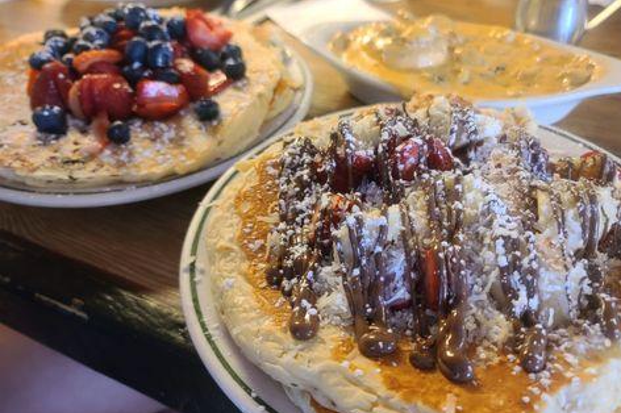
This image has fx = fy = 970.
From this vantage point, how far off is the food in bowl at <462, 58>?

0.679 metres.

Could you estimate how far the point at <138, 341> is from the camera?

0.514 metres.

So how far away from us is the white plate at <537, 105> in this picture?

0.599 metres.

